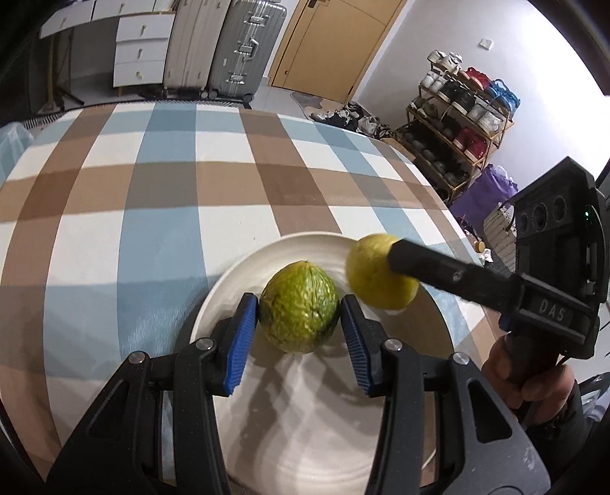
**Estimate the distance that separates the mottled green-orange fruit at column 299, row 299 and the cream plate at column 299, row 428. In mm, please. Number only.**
97

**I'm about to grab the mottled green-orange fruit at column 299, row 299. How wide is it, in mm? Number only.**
41

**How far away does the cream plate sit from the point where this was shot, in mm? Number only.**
118

